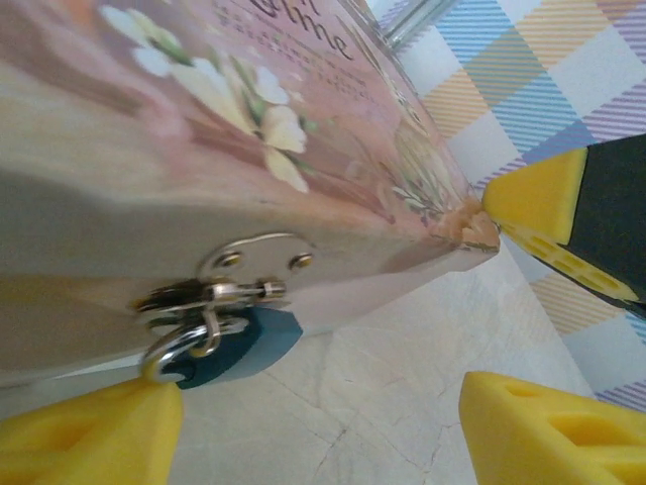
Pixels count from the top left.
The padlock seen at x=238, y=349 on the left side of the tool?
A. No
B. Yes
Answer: B. Yes
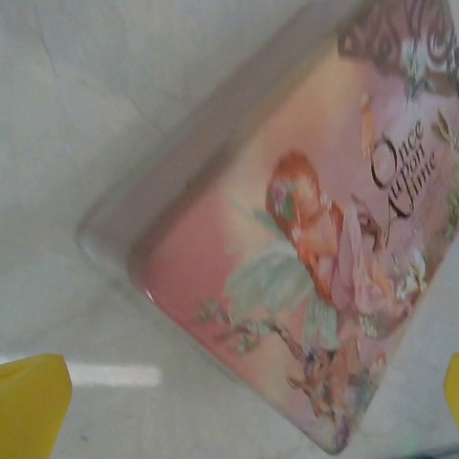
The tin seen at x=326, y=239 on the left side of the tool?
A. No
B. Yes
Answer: A. No
